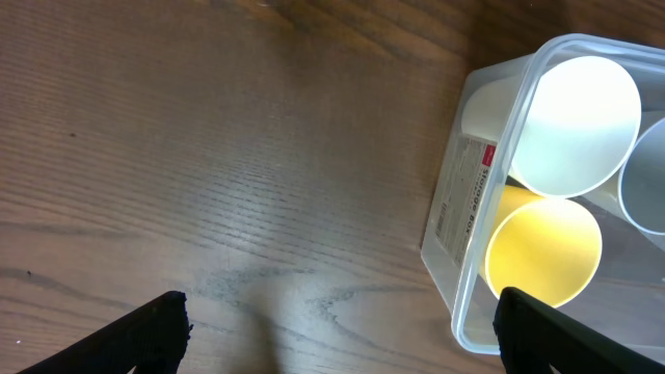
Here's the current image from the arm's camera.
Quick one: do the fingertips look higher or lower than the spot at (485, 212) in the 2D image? lower
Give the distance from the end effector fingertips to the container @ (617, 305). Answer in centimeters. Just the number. 38.0
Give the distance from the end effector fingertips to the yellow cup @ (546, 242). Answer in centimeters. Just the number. 20.8
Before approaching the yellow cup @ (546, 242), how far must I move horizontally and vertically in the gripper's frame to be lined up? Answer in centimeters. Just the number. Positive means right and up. (15.0, -6.8)
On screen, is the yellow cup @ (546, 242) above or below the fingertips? above
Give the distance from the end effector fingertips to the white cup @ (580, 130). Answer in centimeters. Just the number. 18.5
